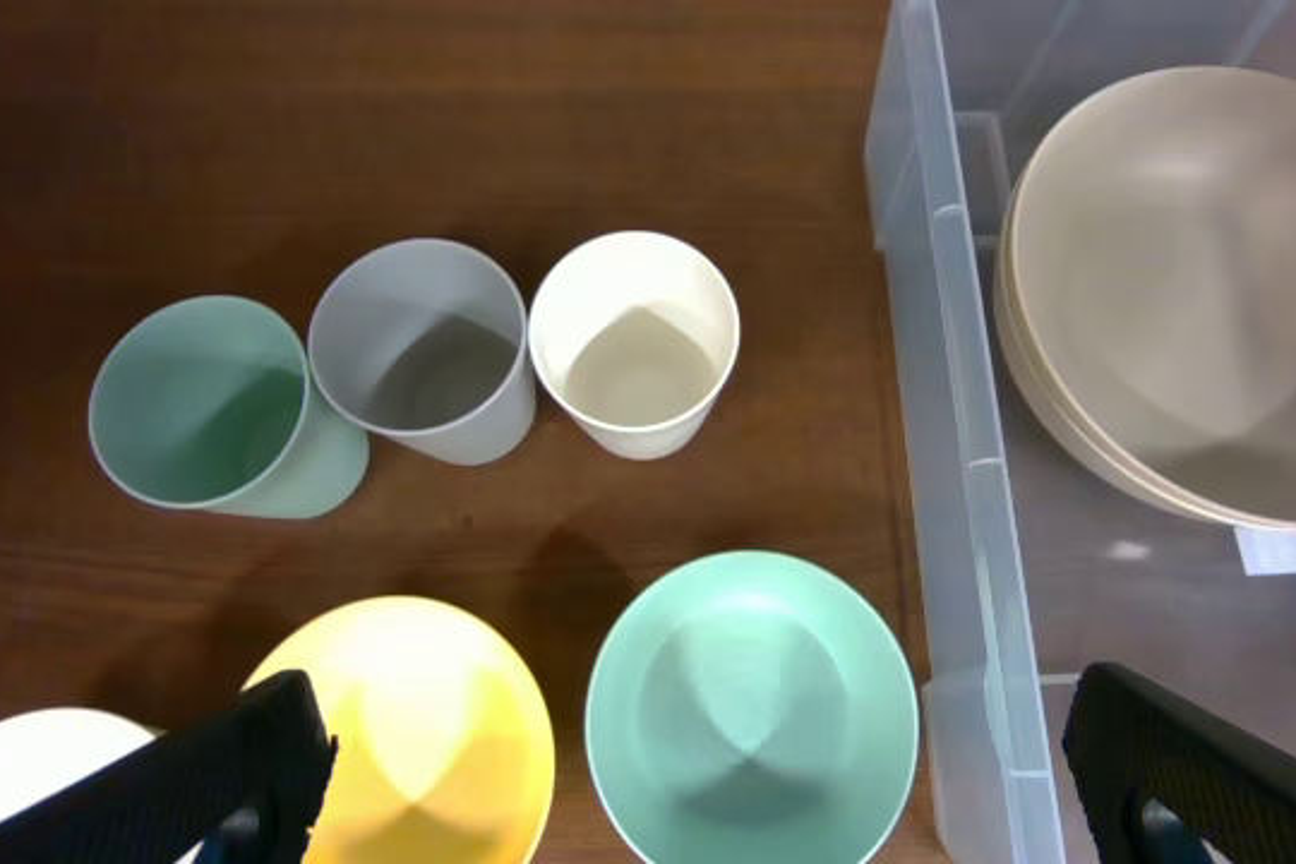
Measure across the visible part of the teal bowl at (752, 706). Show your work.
Real span: about 12.3 cm
Edges: (586, 708), (915, 708)
Span in the image = 915 - 586 = 329 px
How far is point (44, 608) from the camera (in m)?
0.329
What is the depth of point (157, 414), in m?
0.293
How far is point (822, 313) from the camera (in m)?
0.379
